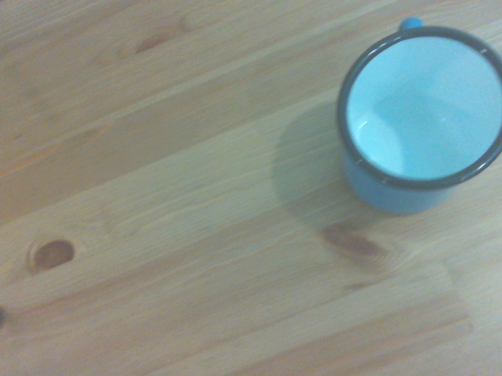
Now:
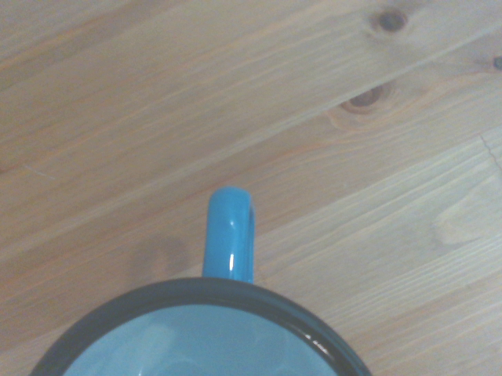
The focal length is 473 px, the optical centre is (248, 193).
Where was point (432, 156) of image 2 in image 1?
[495, 20]
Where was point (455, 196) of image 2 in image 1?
out of view
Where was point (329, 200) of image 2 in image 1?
hidden
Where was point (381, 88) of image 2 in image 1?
out of view
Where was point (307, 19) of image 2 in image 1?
out of view
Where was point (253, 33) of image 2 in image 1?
out of view
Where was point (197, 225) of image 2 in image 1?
[318, 71]
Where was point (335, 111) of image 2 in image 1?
out of view
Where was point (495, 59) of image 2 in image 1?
out of view
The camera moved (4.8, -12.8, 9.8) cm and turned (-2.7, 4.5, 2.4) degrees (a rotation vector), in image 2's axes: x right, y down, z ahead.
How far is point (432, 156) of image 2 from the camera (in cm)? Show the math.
In image 1: (495, 20)
Lens distortion: small
Corrected for the turn = (495, 20) rotated by (2.7, -4.5, -2.4) degrees = (446, -8)
Shift in y = -8 - 156 = -164 px
Pixels from centre = -8 - 193 = -201 px
Depth = (focal length · move down - pixels from centre · move ahead) / shift = (473 · (-12.8) - (-201) · 9.8) / (-164) = (-6054.4 - (-1969.8)) / (-164) = -4084.6 / (-164) = 24.9 cm
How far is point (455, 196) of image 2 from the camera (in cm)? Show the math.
In image 1: out of view, so can't triangulate
Estimated depth ≈ 24.5 cm
